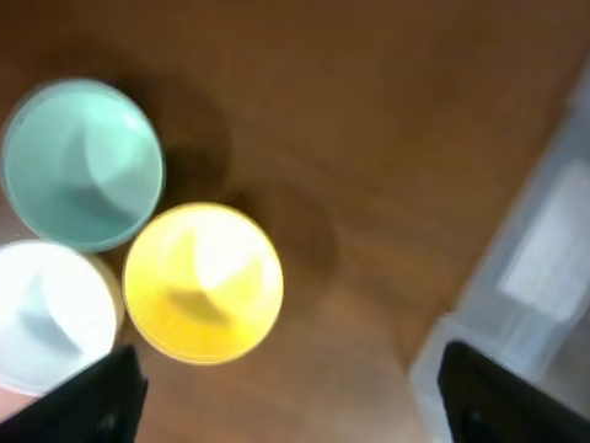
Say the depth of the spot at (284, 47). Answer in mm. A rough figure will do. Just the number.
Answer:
331
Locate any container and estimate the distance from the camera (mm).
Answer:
(564, 246), 339 millimeters
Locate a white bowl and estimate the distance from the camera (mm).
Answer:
(37, 314), 350 millimeters
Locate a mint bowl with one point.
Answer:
(82, 164)
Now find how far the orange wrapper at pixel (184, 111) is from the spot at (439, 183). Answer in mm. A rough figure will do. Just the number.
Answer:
not in this picture
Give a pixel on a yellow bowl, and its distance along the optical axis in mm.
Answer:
(203, 284), 345 millimeters
